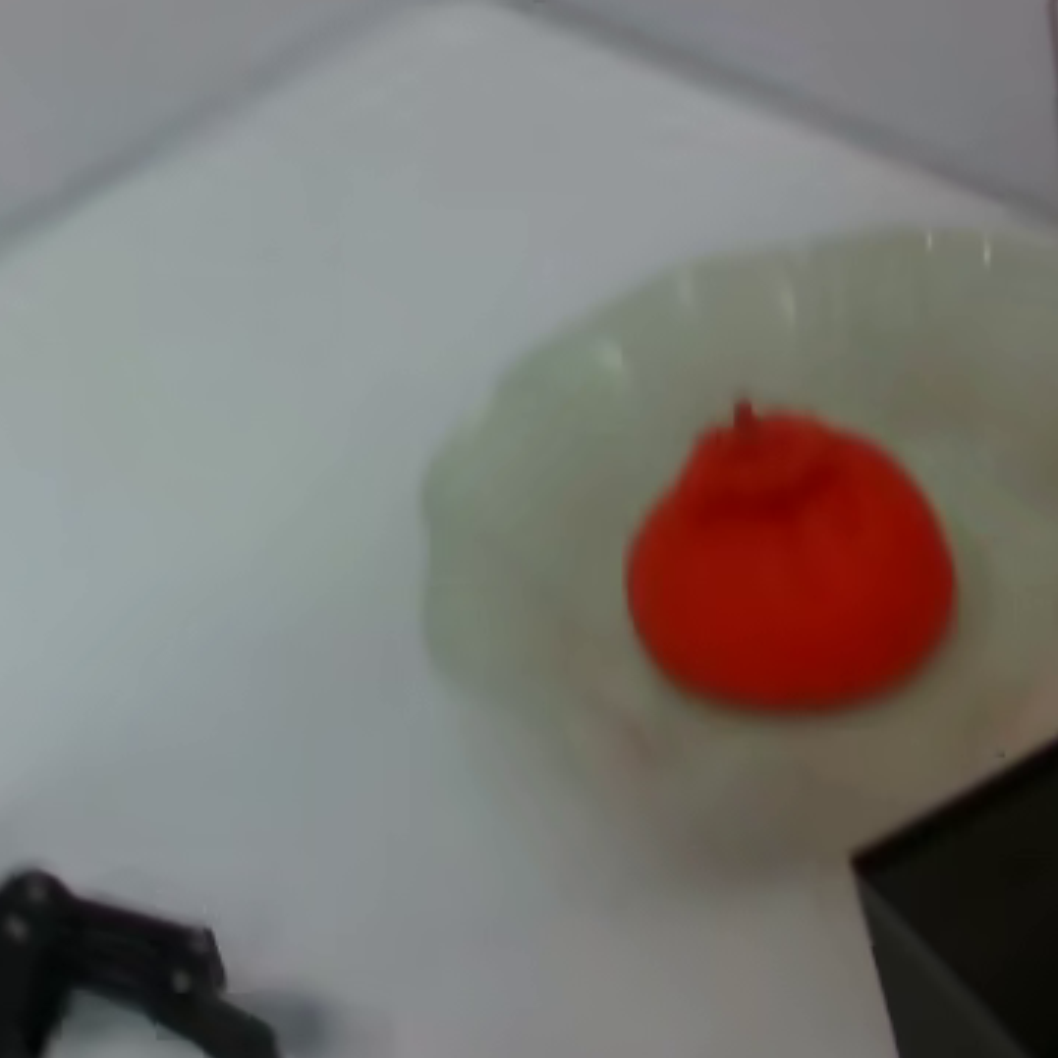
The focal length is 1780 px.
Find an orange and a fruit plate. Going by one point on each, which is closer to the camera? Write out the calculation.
Orange: at (782, 570), depth: about 47.1 cm
Fruit plate: at (546, 508), depth: about 54.6 cm
Comparison: 47.1 < 54.6
Closer: orange
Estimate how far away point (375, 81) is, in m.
0.853
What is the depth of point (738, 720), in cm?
49.6
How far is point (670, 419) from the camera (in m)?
0.558
